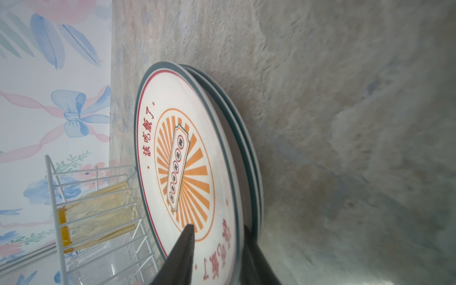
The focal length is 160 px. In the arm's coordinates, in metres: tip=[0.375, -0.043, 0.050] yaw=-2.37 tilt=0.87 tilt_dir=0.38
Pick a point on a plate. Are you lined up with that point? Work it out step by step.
Plate: at (189, 185)
Spot straight below the gripper: (220, 228)
Offset right in the picture: about -0.050 m
Offset up in the picture: about 0.007 m
Picture right, in the arm's axes = (cos(yaw), sin(yaw)) = (cos(-2.37), sin(-2.37)) = (-0.717, -0.697)
Picture up, in the arm's axes = (-sin(yaw), cos(yaw)) = (0.697, -0.717)
Move = offset right * picture right + offset up * picture up = -0.050 * (-0.717, -0.697) + 0.007 * (0.697, -0.717) = (0.041, 0.030) m
New position = tip + move = (0.375, -0.043) + (0.041, 0.030) = (0.416, -0.013) m
Distance to move = sqrt(0.041^2 + 0.030^2) = 0.051 m
Lined up (within 0.02 m)? 0.051 >= 0.02, so no
